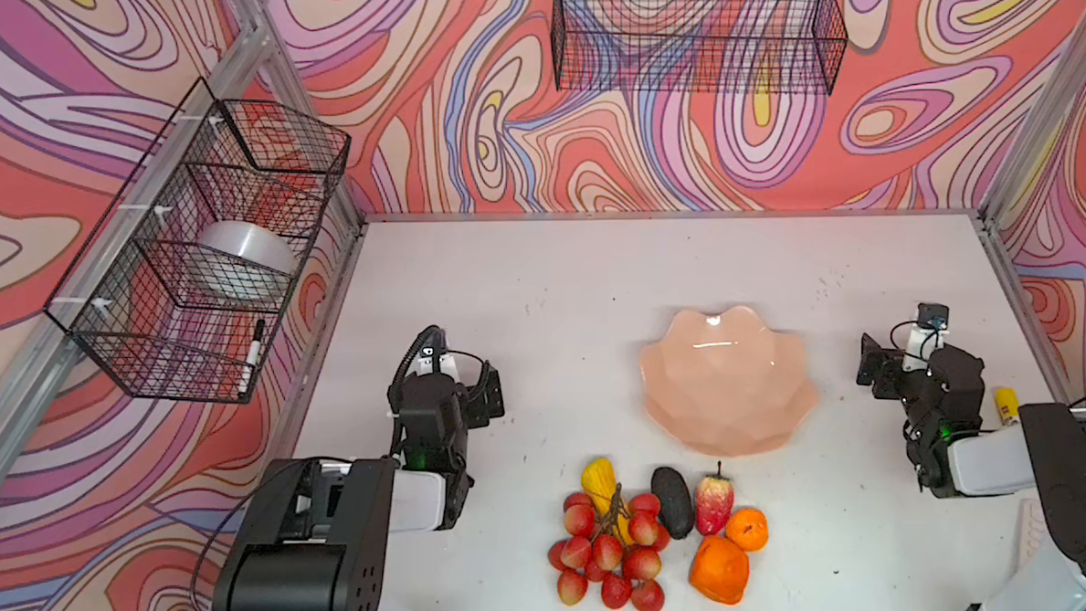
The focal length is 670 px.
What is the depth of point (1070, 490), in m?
0.503
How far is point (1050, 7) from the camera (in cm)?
98.5
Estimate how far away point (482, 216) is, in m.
1.270
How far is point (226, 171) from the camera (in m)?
0.761
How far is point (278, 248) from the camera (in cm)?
76.4
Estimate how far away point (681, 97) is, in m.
1.104
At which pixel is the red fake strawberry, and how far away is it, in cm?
(714, 495), 85.0 cm
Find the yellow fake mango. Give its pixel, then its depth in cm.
(599, 477), 87.1 cm
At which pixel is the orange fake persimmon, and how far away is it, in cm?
(720, 564), 78.3 cm
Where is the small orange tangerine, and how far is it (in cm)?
(747, 527), 83.2 cm
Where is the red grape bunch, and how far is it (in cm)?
(595, 548), 79.0 cm
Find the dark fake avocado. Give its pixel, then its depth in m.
(677, 509), 0.845 m
